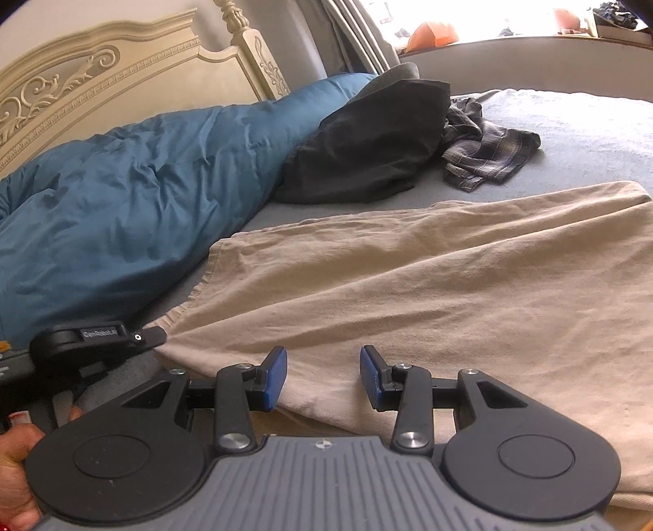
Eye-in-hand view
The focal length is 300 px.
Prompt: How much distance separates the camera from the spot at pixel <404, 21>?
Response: 1253 mm

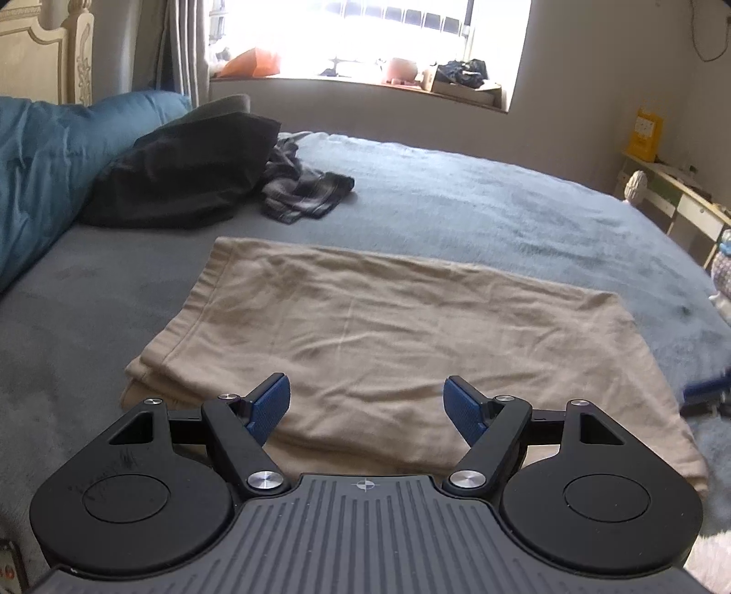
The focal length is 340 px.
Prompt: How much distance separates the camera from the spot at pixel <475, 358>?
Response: 240 mm

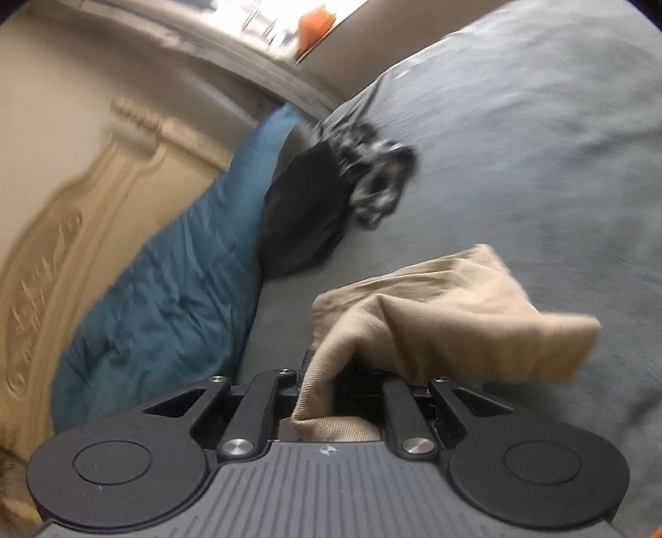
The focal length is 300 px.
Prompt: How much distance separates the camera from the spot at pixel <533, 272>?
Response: 218 mm

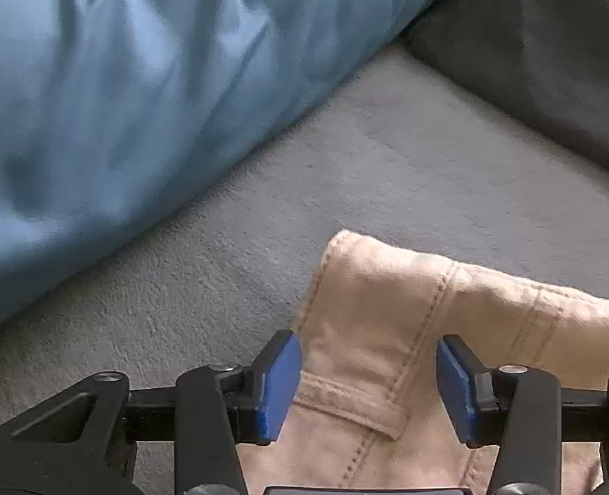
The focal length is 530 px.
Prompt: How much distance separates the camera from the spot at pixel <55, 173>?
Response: 177 mm

